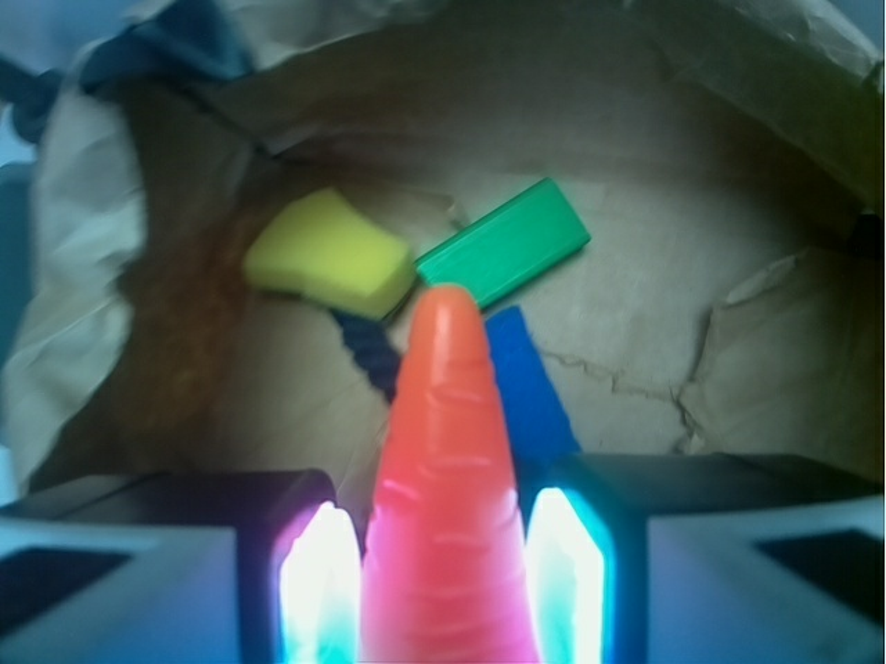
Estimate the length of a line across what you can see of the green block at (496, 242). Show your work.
True span ≈ 3.0 cm
Opposite edges: (482, 219), (523, 284)
Span in pixels = √((523 - 482)² + (284 - 219)²) = 77 px
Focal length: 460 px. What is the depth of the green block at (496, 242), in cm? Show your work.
Distance = focal length · true span / span in pixels = 460 · 3.0 / 77 = 17.9 cm
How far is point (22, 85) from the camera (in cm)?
19.8
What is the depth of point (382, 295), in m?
0.173
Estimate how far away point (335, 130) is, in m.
0.180
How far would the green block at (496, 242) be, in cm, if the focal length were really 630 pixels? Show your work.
Distance = focal length · true span / span in pixels = 630 · 3.0 / 77 = 24.5 cm
